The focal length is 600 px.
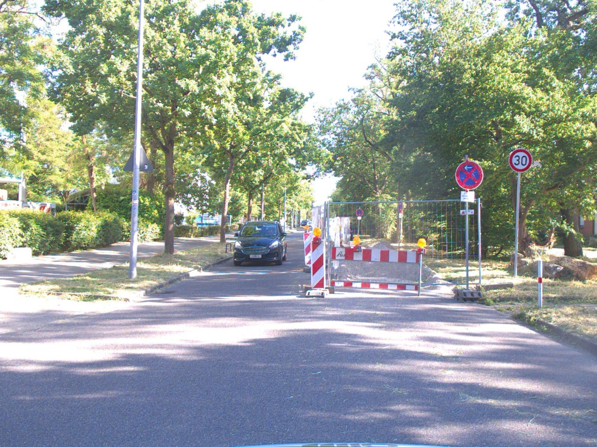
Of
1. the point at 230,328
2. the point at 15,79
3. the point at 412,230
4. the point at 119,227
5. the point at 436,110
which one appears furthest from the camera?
the point at 412,230

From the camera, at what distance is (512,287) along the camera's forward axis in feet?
43.0

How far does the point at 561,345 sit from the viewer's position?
787 centimetres

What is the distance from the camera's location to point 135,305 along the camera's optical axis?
12.2 m

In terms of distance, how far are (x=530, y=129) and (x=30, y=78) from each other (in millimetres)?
19523

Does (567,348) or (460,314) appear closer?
(567,348)

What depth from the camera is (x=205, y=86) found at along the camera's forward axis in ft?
65.2

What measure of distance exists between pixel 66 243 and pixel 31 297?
13.7 metres

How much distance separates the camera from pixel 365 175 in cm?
5831

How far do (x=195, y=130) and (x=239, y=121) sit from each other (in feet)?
5.31

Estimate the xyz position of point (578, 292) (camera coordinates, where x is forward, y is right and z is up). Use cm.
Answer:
(1268, 598, -140)

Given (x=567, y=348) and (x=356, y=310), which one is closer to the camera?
(x=567, y=348)

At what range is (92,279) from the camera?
15587mm

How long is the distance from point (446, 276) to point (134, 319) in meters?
9.50

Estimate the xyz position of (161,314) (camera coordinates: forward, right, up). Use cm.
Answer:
(1071, -241, -154)

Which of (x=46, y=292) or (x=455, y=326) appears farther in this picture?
(x=46, y=292)

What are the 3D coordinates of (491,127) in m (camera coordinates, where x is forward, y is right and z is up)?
(22.74, 7.38, 3.48)

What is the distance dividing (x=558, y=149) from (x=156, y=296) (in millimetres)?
16283

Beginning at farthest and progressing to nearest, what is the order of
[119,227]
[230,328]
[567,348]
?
1. [119,227]
2. [230,328]
3. [567,348]

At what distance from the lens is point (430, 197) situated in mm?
27625

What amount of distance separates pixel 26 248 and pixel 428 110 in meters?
14.7

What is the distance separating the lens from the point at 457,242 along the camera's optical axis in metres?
29.5

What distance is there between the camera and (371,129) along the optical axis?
45959 mm
